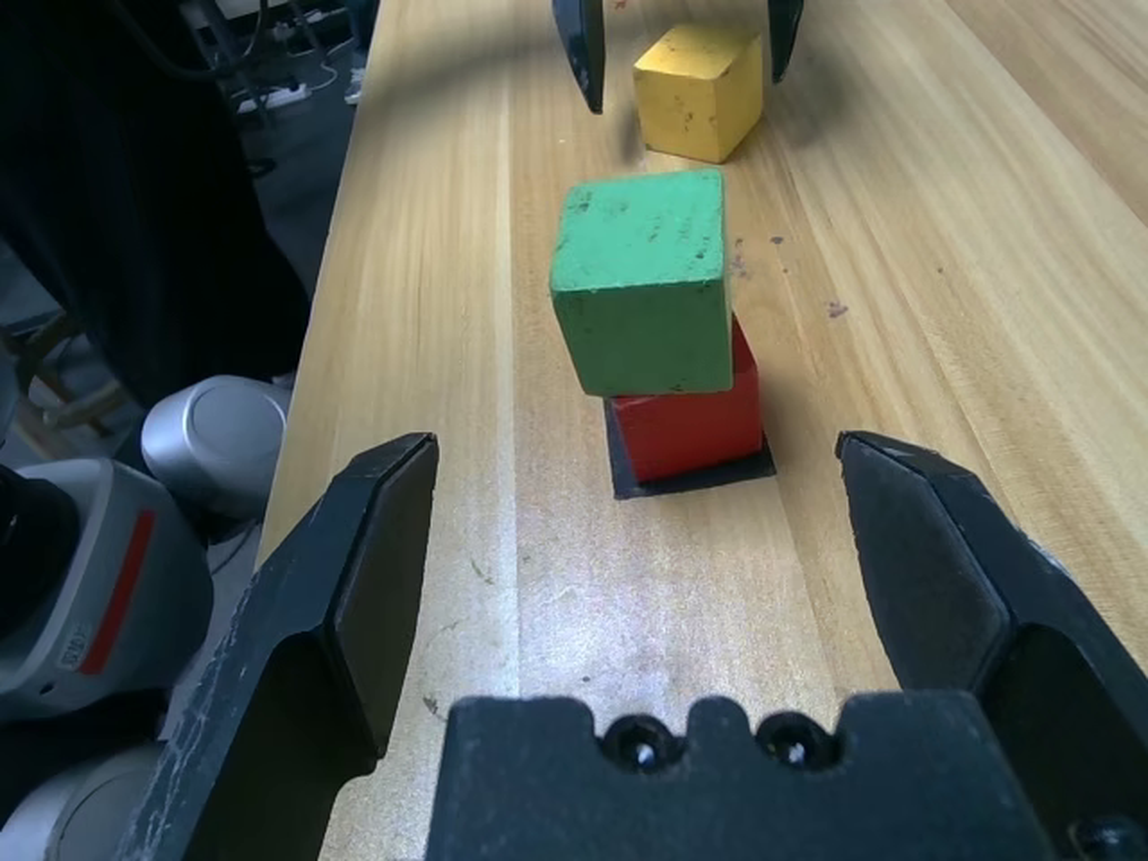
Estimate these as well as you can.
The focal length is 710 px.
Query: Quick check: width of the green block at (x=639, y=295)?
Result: Best guess: 1.6 inches.
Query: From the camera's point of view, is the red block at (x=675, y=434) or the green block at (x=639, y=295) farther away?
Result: The red block is the farther one.
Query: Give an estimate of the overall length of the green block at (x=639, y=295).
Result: It comes to about 2.2 inches.
